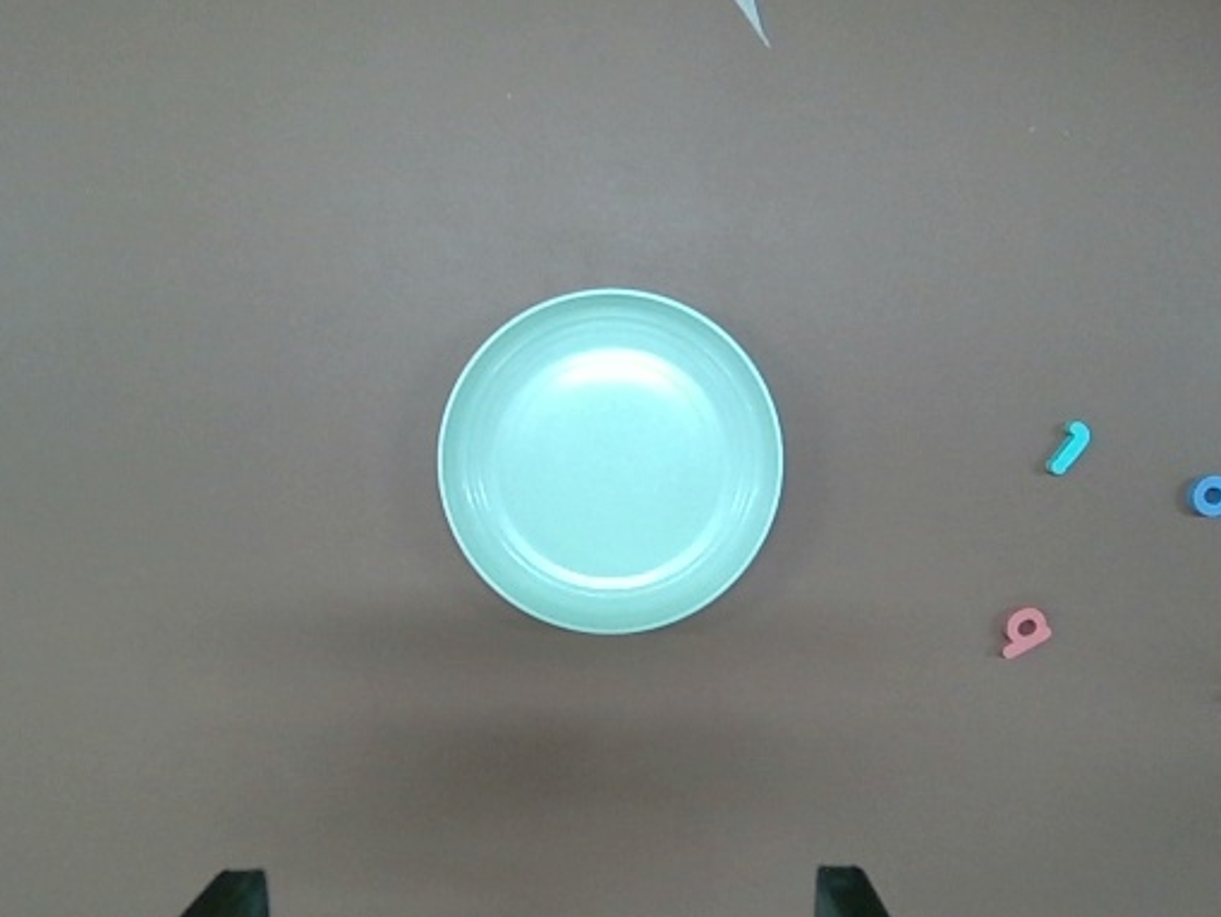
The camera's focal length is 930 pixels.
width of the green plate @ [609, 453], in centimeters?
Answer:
19.7 cm
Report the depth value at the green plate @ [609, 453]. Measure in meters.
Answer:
0.551 m
